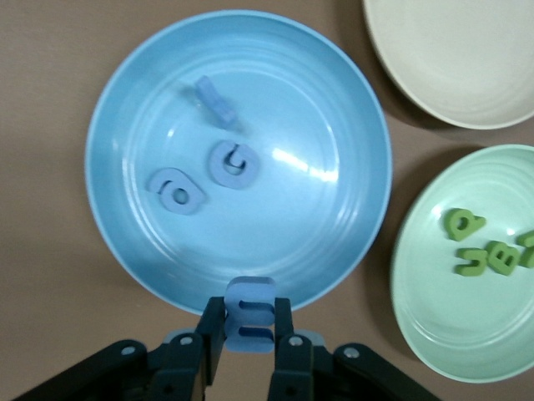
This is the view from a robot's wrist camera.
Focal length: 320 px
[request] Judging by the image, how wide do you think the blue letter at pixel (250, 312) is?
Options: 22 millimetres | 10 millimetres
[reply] 22 millimetres
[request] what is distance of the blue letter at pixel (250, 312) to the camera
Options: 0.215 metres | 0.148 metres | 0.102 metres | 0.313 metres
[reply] 0.148 metres
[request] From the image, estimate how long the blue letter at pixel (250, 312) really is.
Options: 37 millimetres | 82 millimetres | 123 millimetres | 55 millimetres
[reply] 37 millimetres
